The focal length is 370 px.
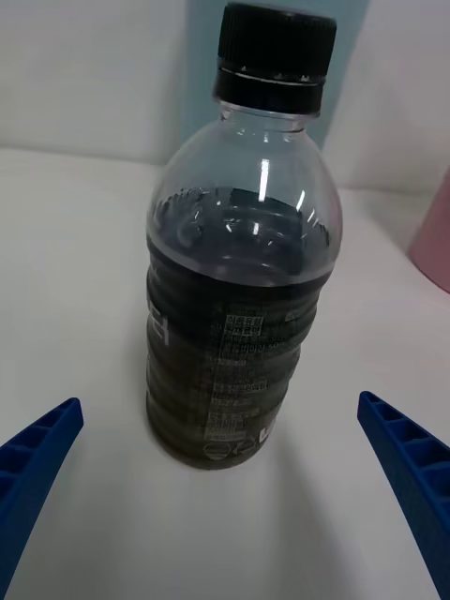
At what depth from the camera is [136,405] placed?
20.6cm

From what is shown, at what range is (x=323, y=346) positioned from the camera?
26.8 centimetres

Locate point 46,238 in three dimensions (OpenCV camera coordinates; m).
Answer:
(-0.159, -0.057, 0.329)

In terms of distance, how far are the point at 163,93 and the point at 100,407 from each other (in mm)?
391

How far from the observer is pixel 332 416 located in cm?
21.8

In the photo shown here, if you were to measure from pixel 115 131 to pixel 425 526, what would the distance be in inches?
19.70

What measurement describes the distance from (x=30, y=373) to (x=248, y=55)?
0.199 m

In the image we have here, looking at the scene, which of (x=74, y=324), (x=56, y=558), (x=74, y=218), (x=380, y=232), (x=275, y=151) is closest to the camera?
(x=275, y=151)

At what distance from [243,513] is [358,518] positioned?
0.181ft

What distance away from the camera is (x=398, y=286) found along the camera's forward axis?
346 millimetres

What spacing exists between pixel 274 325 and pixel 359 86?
0.453 m

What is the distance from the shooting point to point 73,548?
14.8 cm

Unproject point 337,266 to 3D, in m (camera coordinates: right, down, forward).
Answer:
(0.112, -0.034, 0.360)

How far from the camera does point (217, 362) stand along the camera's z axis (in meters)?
0.130

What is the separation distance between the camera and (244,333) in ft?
0.396

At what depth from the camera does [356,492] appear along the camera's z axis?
0.182 m

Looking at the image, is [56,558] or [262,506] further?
[262,506]

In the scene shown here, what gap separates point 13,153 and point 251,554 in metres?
0.507

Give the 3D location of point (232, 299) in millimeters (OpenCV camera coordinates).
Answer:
(3, -1, 112)

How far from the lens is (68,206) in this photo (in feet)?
1.241

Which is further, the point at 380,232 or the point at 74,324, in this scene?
the point at 380,232

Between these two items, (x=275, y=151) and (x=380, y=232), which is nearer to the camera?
(x=275, y=151)

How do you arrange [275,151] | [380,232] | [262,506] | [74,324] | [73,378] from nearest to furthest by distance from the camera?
[275,151]
[262,506]
[73,378]
[74,324]
[380,232]
